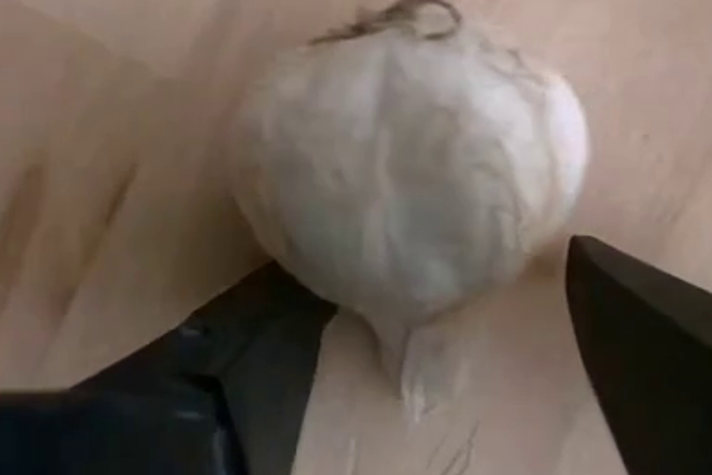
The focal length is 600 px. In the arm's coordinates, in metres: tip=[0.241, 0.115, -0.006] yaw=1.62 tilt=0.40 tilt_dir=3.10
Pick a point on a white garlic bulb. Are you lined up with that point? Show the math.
White garlic bulb: at (413, 175)
Spot straight below the gripper: (439, 279)
Gap right in the picture ≈ -0.006 m
Gap up in the picture ≈ 0.018 m
Picture right, in the arm's axes = (cos(yaw), sin(yaw)) = (cos(1.62), sin(1.62)) = (-0.049, 0.999)
Picture up, in the arm's axes = (-sin(yaw), cos(yaw)) = (-0.999, -0.049)
Move = gap right · picture right + gap up · picture up = -0.006 · (-0.049, 0.999) + 0.018 · (-0.999, -0.049) = (-0.018, -0.007) m
Goal = tip + move = (0.241, 0.115) + (-0.018, -0.007) = (0.223, 0.108) m
Length of the move = √((-0.018)² + (-0.007)²) = 0.019 m
Lined up (within 0.02 m)? 0.019 < 0.02, so yes
